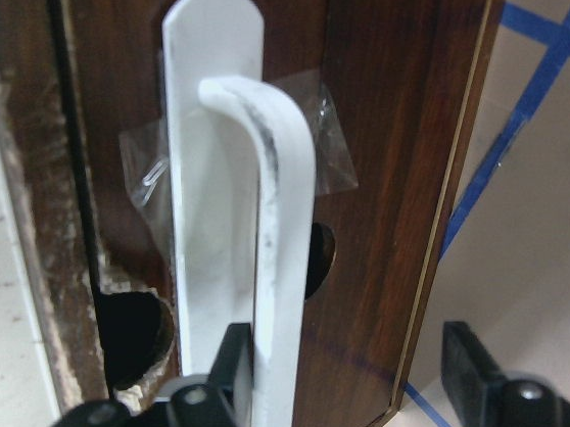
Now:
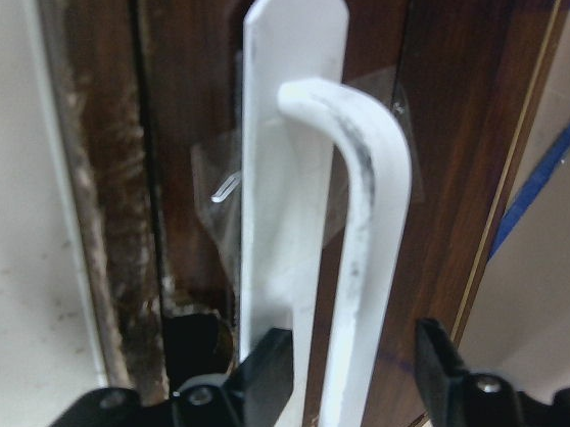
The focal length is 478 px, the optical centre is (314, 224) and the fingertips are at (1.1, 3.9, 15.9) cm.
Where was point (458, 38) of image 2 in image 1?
[381, 47]
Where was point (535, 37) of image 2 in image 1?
[465, 49]
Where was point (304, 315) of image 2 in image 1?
[243, 297]
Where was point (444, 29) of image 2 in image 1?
[366, 38]
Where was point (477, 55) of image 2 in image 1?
[403, 64]
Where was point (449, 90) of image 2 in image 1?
[377, 94]
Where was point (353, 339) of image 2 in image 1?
[273, 308]
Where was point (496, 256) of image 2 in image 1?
[446, 256]
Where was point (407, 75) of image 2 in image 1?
[330, 77]
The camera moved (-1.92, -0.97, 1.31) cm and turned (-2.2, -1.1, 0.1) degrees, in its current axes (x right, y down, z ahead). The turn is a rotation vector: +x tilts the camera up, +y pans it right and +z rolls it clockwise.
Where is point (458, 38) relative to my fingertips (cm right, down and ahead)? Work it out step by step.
Match in image 1: (381, 47)
Lens distortion: small
With the camera's turn undone = (381, 47) rotated by (2.2, 1.1, -0.1) degrees = (391, 25)
Parallax in x = 391 - 458 = -67 px
Pixels from centre = 391 - 314 = 77 px
Depth = (focal length * move right - pixels from centre * move ahead) / parallax = (478 * (-1.92) - 77 * 1.31) / (-67) = (-917.76 - 100.87) / (-67) = -1018.63 / (-67) = 15.2 cm
Right of the camera = (x - centre x) * depth / focal length = (458 - 314) * 15.2 / 478 = 4.6 cm
Down from the camera = (y - centre y) * depth / focal length = (38 - 224) * 15.2 / 478 = -5.9 cm
Offset = (right, down, depth) - fingertips = (4.6, -5.9, 15.2) - (1.1, 3.9, 15.9) = (3.5, -9.8, -0.7) cm
Would closing now pinch that exact spot? no
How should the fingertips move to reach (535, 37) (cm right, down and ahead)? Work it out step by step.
Match in image 1: (465, 49)
Lens distortion: small
With the camera's turn undone = (465, 49) rotated by (2.2, 1.1, -0.1) degrees = (477, 26)
Parallax in x = 477 - 535 = -58 px
Pixels from centre = 477 - 314 = 163 px
Depth = (focal length * move right - pixels from centre * move ahead) / parallax = (478 * (-1.92) - 163 * 1.31) / (-58) = (-917.76 - 213.53) / (-58) = -1131.29 / (-58) = 19.5 cm
Right of the camera = (x - centre x) * depth / focal length = (535 - 314) * 19.5 / 478 = 9.0 cm
Down from the camera = (y - centre y) * depth / focal length = (37 - 224) * 19.5 / 478 = -7.6 cm
Offset = (right, down, depth) - fingertips = (9.0, -7.6, 19.5) - (1.1, 3.9, 15.9) = (7.9, -11.5, 3.6) cm
Would closing now pinch that exact spot? no
